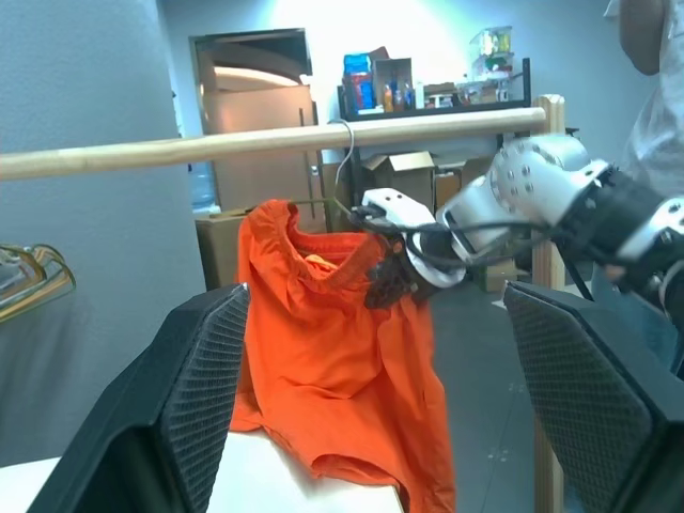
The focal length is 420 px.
Which is the more distant of the surface at (x=291, y=469) and the surface at (x=254, y=260)?
(1) the surface at (x=291, y=469) (2) the surface at (x=254, y=260)
Answer: (2)
Order the surface at (x=549, y=155) and the shorts at pixel (x=326, y=353) by distance to the camera: which is closest?
(1) the surface at (x=549, y=155) (2) the shorts at pixel (x=326, y=353)
Answer: (1)
Between the surface at (x=315, y=383) and the surface at (x=204, y=345), which is further from where the shot was taken?
(1) the surface at (x=204, y=345) (2) the surface at (x=315, y=383)
Answer: (2)
Checking: how far is the surface at (x=619, y=470) from my camera right now?
(1) 15 mm (2) 7 mm (3) 65 mm (4) 31 mm
Answer: (3)
Give me the depth of the surface at (x=640, y=484).
(1) 100 mm (2) 63 mm
Answer: (2)
How far does the surface at (x=640, y=484) sit from the shorts at pixel (x=326, y=353)?
(1) 752 mm (2) 427 mm
Answer: (2)
